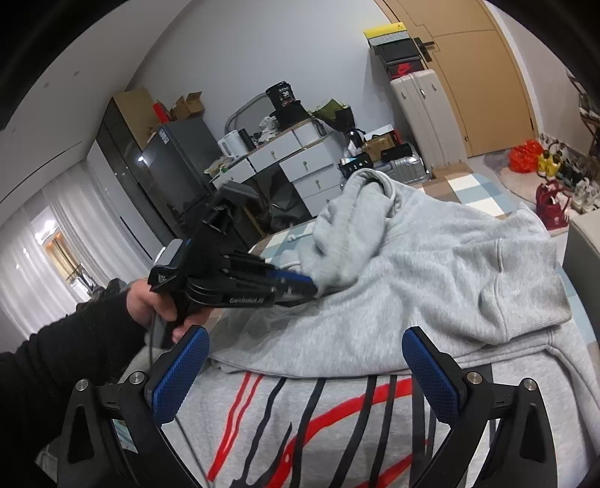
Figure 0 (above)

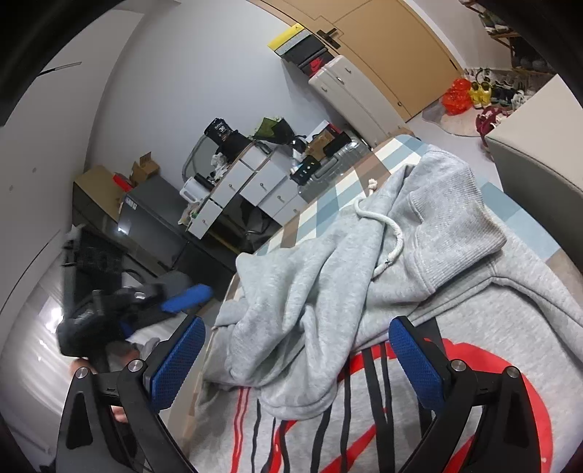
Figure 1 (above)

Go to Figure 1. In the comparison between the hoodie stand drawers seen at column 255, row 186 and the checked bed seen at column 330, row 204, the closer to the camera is the checked bed.
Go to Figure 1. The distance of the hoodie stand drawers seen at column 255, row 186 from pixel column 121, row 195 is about 1.75 metres.
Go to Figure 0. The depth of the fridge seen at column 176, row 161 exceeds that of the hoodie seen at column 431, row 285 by 1.35 metres.
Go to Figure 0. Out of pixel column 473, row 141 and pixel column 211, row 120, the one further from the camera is pixel column 211, row 120.
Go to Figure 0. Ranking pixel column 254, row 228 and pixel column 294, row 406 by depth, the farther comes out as pixel column 254, row 228.
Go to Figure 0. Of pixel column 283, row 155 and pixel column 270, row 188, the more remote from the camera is pixel column 270, row 188.
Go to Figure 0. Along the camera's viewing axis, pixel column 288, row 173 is 1.40 metres out.
